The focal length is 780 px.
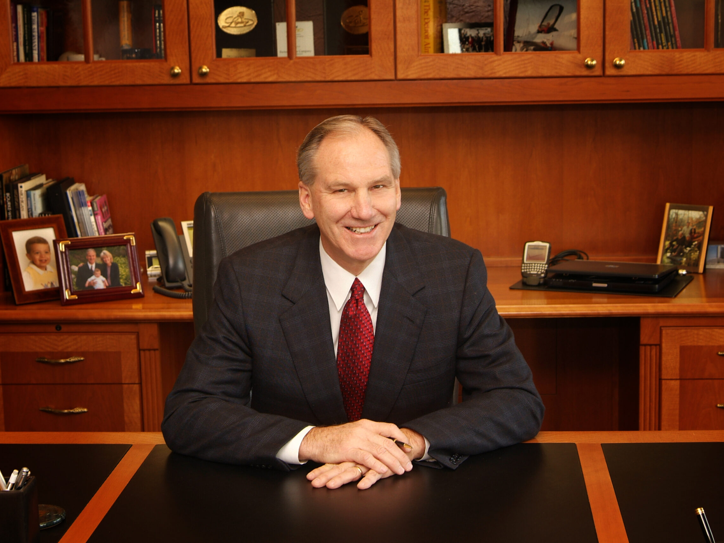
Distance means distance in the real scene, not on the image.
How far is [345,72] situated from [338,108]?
1.01 feet

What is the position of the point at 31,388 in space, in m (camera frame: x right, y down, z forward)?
(-0.98, 0.35, 2.31)

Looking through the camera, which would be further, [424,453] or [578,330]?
[578,330]

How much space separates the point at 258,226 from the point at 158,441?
556 millimetres

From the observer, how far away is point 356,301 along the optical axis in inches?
61.1

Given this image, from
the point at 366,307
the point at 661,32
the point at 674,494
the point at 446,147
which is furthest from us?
the point at 446,147

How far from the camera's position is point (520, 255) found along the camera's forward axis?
2.82 meters

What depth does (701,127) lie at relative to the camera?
2710 millimetres

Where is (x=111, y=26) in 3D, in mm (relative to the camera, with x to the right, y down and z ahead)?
(-767, -751, 2392)

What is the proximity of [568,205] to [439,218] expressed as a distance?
47.0 inches

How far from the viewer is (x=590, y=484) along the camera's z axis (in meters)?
1.11

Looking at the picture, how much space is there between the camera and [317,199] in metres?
1.52

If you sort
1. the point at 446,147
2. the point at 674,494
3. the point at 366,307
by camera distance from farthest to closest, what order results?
the point at 446,147
the point at 366,307
the point at 674,494

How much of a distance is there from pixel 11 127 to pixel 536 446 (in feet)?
6.93

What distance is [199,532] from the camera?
0.98m

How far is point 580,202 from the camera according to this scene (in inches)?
109

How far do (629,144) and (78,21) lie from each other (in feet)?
6.12

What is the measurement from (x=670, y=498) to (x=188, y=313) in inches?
59.1

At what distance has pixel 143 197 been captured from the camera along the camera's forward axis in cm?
279

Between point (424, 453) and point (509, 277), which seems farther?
point (509, 277)

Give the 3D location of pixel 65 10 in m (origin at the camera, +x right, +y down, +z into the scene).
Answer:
(-0.91, -0.80, 2.40)

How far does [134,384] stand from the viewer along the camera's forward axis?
2304mm
